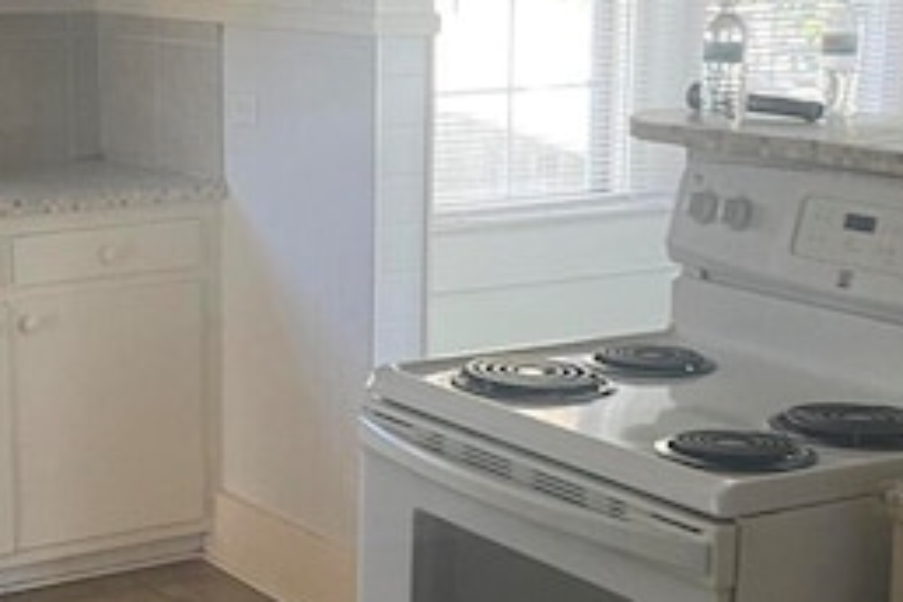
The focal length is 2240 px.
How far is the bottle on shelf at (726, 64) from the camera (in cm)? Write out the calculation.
Endpoints: (726, 7), (721, 118)
Physical span: about 18.5 cm
Span in the image = sqrt((726 - 721)^2 + (118 - 7)^2) = 111 px
Distance = focal length * physical span / span in the image = 2240 * 18.5 / 111 = 373.3 cm
